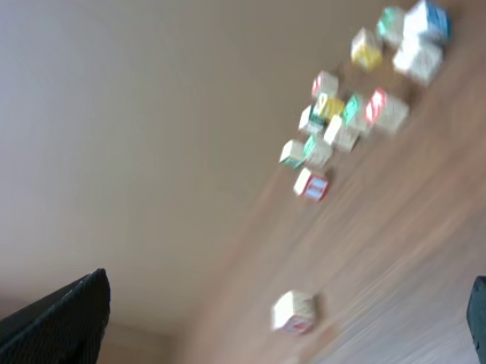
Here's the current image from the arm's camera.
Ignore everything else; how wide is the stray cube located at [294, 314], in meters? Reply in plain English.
The stray cube located at [294, 314]: about 0.047m.

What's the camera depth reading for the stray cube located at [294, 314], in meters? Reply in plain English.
0.377m from the camera.

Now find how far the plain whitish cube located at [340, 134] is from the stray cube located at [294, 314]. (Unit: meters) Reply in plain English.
My estimate is 0.208m.

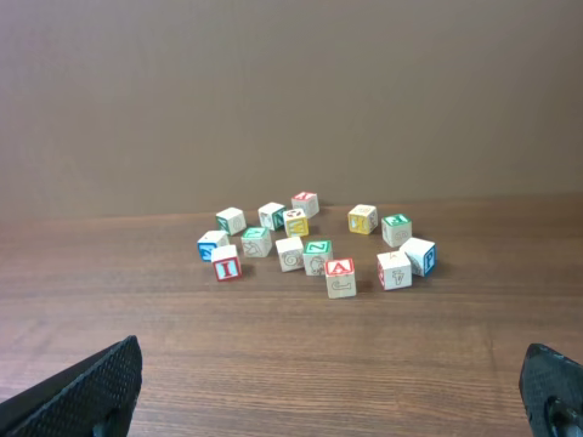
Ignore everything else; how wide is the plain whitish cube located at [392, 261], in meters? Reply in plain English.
The plain whitish cube located at [392, 261]: about 0.034m.

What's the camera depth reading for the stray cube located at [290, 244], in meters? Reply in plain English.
0.480m from the camera.

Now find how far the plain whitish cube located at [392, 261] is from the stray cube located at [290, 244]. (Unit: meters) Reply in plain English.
My estimate is 0.131m.

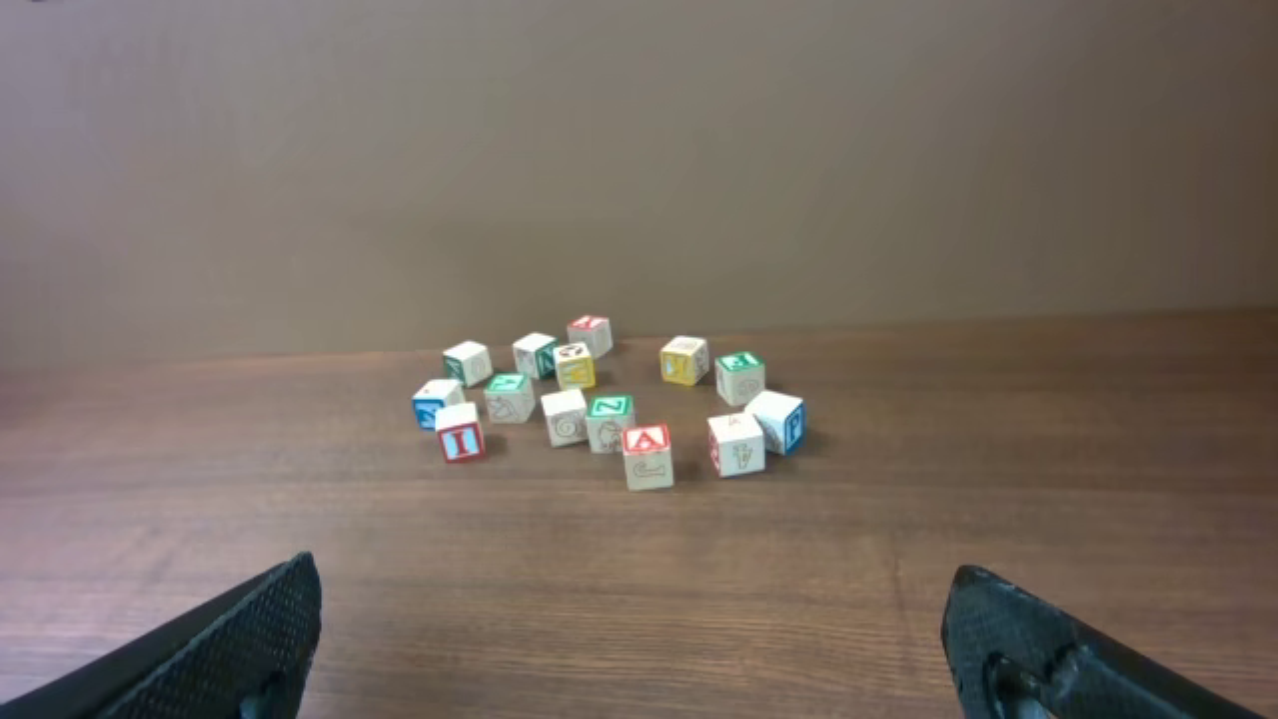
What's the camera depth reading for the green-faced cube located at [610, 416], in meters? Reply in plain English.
0.457m from the camera.

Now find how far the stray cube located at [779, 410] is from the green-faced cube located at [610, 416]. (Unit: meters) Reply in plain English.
My estimate is 0.117m.

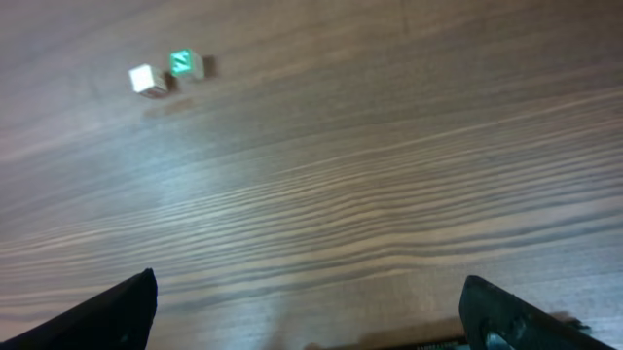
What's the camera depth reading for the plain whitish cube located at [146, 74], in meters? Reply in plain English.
0.407m from the camera.

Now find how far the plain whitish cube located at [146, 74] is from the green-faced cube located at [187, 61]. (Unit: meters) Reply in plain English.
My estimate is 0.060m.

